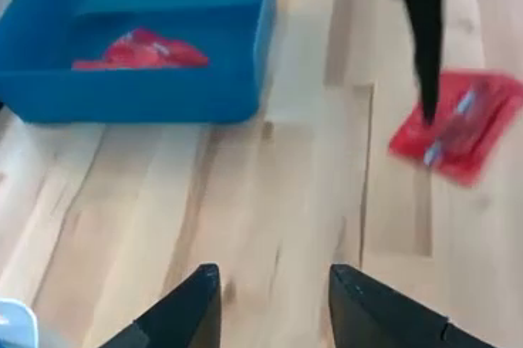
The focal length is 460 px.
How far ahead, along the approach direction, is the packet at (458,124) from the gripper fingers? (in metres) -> The packet at (458,124): 0.250m.
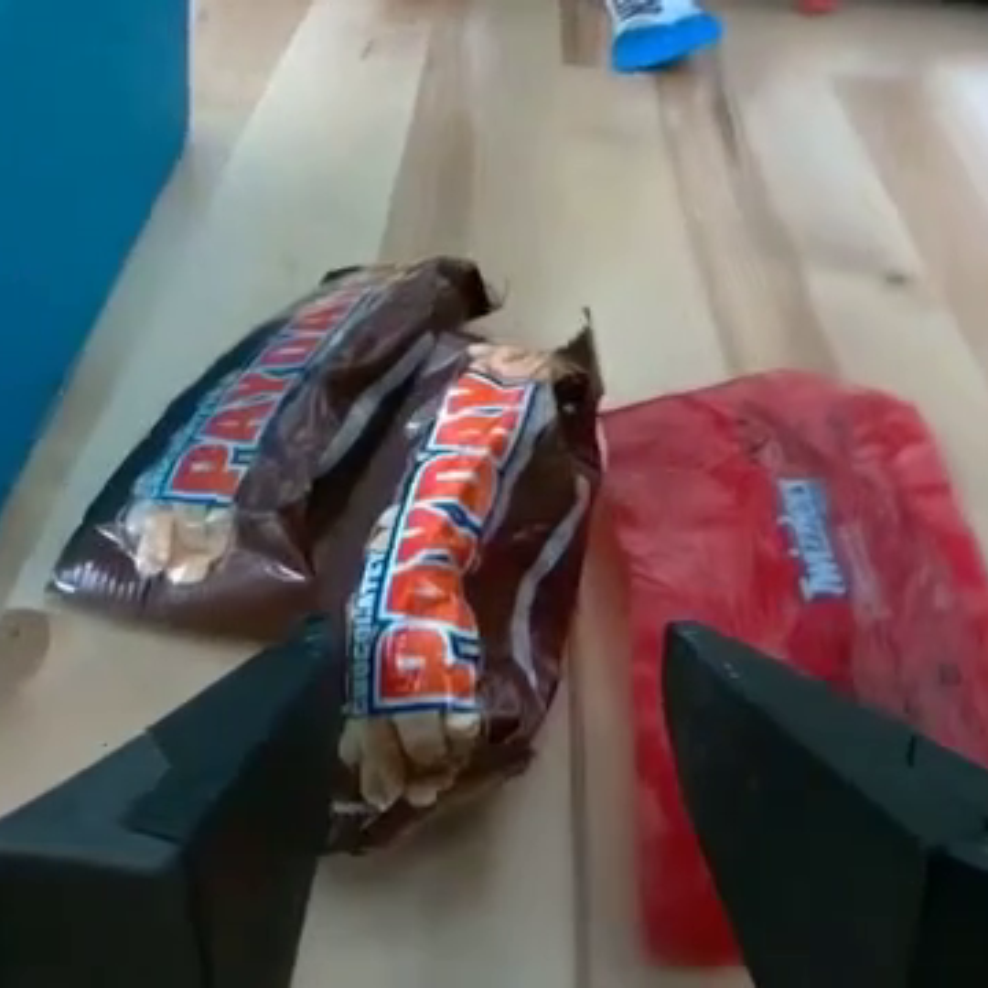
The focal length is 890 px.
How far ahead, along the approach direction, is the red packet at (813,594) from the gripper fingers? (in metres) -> The red packet at (813,594): 0.022m.
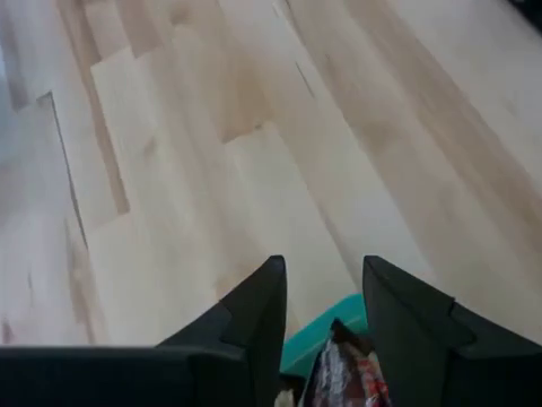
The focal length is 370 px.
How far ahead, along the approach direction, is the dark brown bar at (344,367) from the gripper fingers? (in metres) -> The dark brown bar at (344,367): 0.055m.
